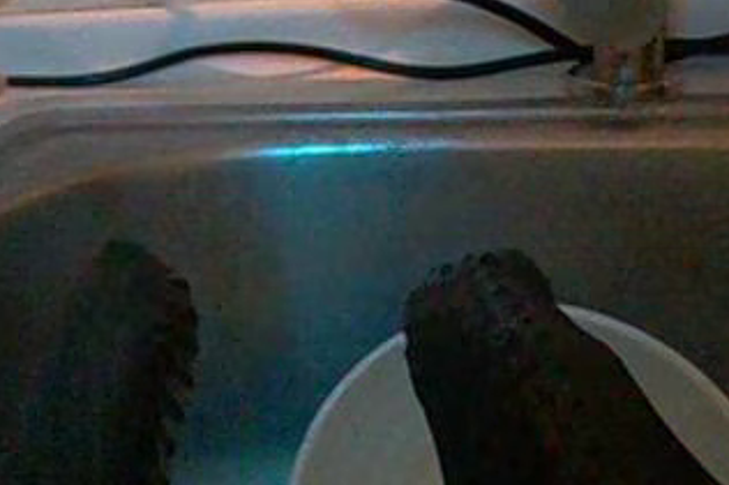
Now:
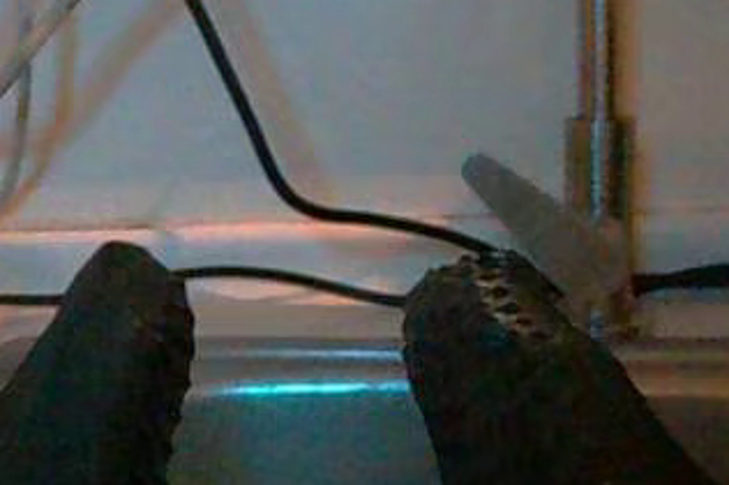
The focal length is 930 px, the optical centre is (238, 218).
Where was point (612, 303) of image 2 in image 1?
[643, 59]
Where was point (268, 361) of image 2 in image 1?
[291, 125]
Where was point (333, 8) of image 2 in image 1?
out of view
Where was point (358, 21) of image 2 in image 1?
out of view
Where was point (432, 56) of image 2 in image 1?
out of view
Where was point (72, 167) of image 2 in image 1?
out of view
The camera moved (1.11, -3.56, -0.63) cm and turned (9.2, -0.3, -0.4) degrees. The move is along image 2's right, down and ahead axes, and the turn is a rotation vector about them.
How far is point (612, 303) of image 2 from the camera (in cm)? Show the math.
In image 1: (643, 59)
Lens distortion: small
With the camera's turn undone = (643, 59) rotated by (-9.2, 0.3, 0.4) degrees = (644, 212)
Parallax in y = 212 − 303 = -91 px
Pixels from centre = 212 − 218 = -6 px
Depth = (focal length × move down − pixels from centre × move ahead) / parallax = (930 × (-3.56) − (-6) × (-0.63)) / (-91) = (-3310.8 − 3.78) / (-91) = -3314.58 / (-91) = 36.4 cm
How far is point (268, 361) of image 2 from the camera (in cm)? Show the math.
In image 1: (291, 125)
Lens distortion: small
With the camera's turn undone = (291, 125) rotated by (-9.2, 0.3, 0.4) degrees = (296, 275)
Parallax in y = 275 − 361 = -86 px
Pixels from centre = 275 − 218 = 57 px
Depth = (focal length × move down − pixels from centre × move ahead) / parallax = (930 × (-3.56) − 57 × (-0.63)) / (-86) = (-3310.8 − (-35.91)) / (-86) = -3274.89 / (-86) = 38.1 cm
